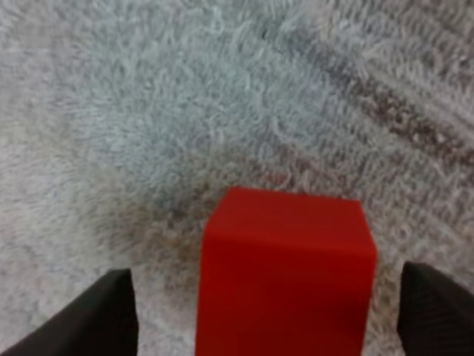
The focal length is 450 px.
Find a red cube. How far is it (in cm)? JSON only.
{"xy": [289, 259], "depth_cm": 10.0}
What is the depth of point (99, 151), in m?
0.15
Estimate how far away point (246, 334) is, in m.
0.11
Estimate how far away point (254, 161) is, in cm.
13.8
